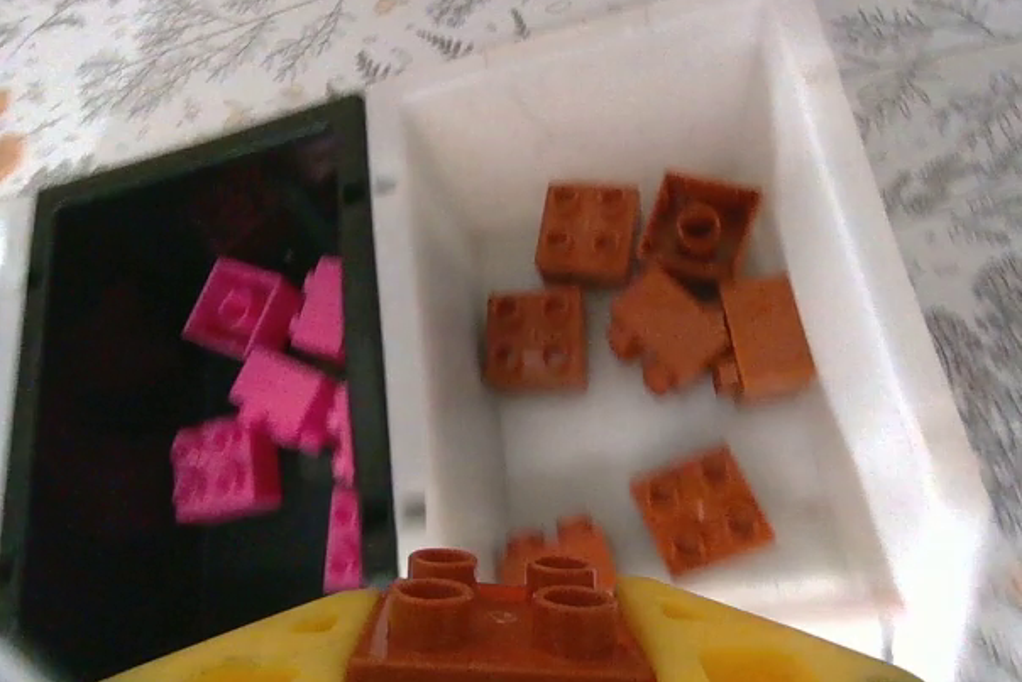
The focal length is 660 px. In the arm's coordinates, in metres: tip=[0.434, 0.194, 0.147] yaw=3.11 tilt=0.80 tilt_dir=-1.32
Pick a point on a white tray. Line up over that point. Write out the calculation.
White tray: pixel (836, 234)
Spot straight below the gripper: (493, 618)
Error right in the picture ≈ 0.068 m
Error up in the picture ≈ 0.079 m
Picture right, in the arm's axes = (cos(yaw), sin(yaw)) = (cos(3.11), sin(3.11)) = (-1.000, 0.032)
Picture up, in the arm's axes = (-sin(yaw), cos(yaw)) = (-0.032, -1.000)
Move = error right · picture right + error up · picture up = 0.068 · (-1.000, 0.032) + 0.079 · (-0.032, -1.000) = (-0.071, -0.077) m
Target = tip + move = (0.434, 0.194) + (-0.071, -0.077) = (0.363, 0.117) m
Distance to move = √((-0.071)² + (-0.077)²) = 0.105 m
Already lined up (within 0.02 m)? 0.105 ≥ 0.02, so no
